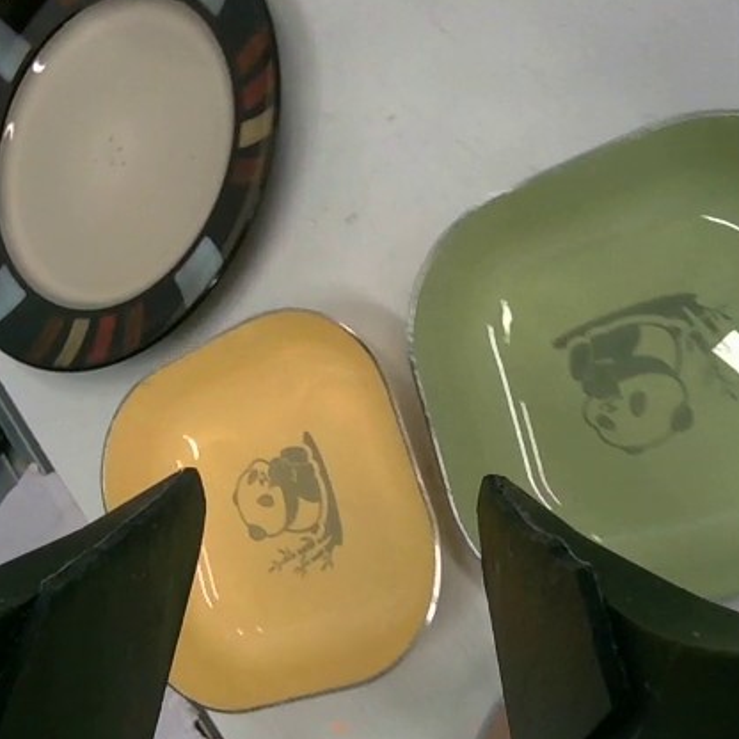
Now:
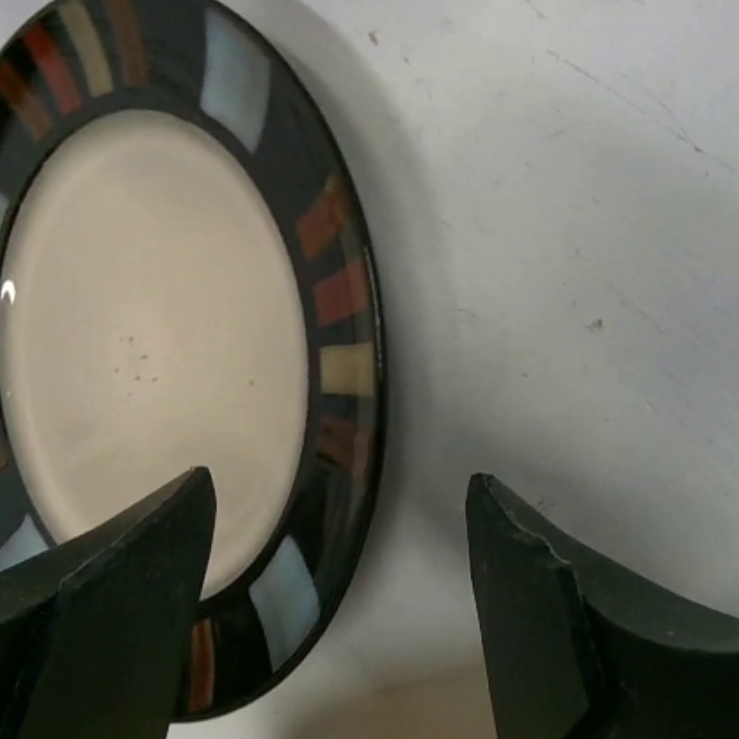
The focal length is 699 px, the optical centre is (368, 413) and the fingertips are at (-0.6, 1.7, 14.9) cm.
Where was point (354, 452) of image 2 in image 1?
[255, 170]
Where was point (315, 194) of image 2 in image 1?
[253, 34]
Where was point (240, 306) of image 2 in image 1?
[194, 111]
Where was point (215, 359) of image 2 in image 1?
[171, 145]
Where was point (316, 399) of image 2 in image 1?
[235, 153]
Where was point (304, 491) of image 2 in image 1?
[218, 207]
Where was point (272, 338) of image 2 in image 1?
[212, 128]
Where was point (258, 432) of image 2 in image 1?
[193, 185]
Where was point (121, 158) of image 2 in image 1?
[123, 22]
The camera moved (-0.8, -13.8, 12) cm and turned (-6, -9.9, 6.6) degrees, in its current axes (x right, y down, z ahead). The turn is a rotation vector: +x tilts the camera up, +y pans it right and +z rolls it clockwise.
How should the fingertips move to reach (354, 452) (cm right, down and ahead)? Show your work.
Match in image 1: (255, 170)
Lens distortion: small
Without the rotation = (255, 170) rotated by (6, 9.9, -6.6) degrees = (342, 98)
Shift in y = 98 - 452 = -354 px
Pixels from centre = 98 - 413 = -315 px
Depth = (focal length * move down - pixels from centre * move ahead) / shift = (699 * (-13.8) - (-315) * 12) / (-354) = (-9646.2 - (-3780)) / (-354) = -5866.2 / (-354) = 16.6 cm
Right of the camera = (x - centre x) * depth / focal length = (354 - 368) * 16.6 / 699 = -0.3 cm
Down from the camera = (y - centre y) * depth / focal length = (452 - 413) * 16.6 / 699 = 0.9 cm
From the fingertips = (right, down, depth) - fingertips = (-0.3, 0.9, 16.6) - (-0.6, 1.7, 14.9) = (0.3, -0.8, 1.7) cm
Between the fingers? no
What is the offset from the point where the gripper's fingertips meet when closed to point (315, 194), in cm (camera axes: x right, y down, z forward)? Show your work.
Match in image 1: (253, 34)
Lens distortion: small
Without the rotation = (253, 34) rotated by (6, 9.9, -6.6) degrees = (322, -48)
Shift in y = -48 - 194 = -242 px
Pixels from centre = -48 - 413 = -461 px
Depth = (focal length * move down - pixels from centre * move ahead) / shift = (699 * (-13.8) - (-461) * 12) / (-242) = (-9646.2 - (-5532)) / (-242) = -4114.2 / (-242) = 17.0 cm
Right of the camera = (x - centre x) * depth / focal length = (315 - 368) * 17.0 / 699 = -1.3 cm
Down from the camera = (y - centre y) * depth / focal length = (194 - 413) * 17.0 / 699 = -5.3 cm
From the fingertips = (right, down, depth) - fingertips = (-1.3, -5.3, 17.0) - (-0.6, 1.7, 14.9) = (-0.7, -7.0, 2.1) cm
Between the fingers? no
